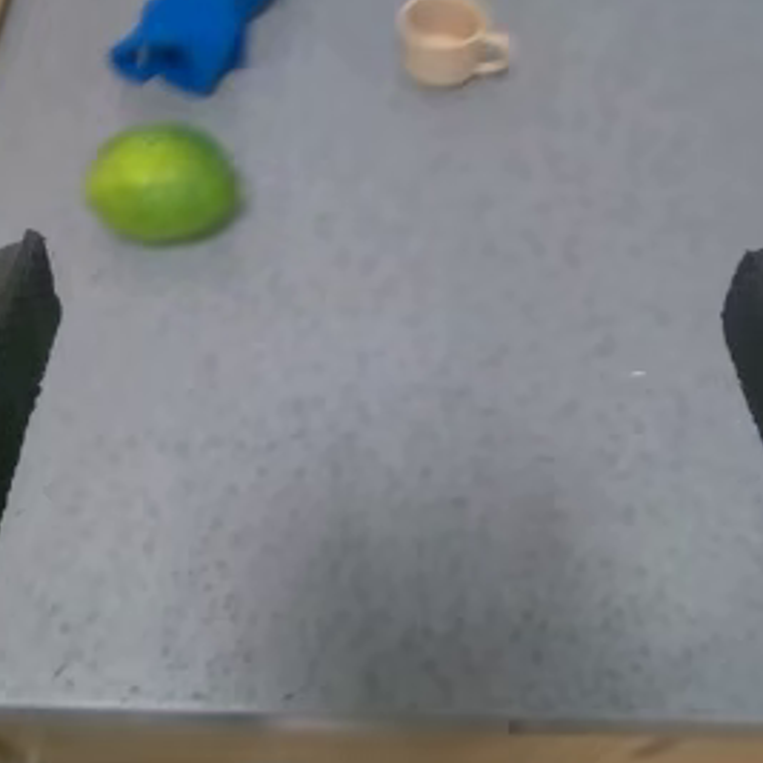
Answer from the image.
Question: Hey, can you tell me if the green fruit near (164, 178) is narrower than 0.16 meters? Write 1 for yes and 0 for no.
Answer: 1

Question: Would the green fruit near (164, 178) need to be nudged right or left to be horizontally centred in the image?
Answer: right

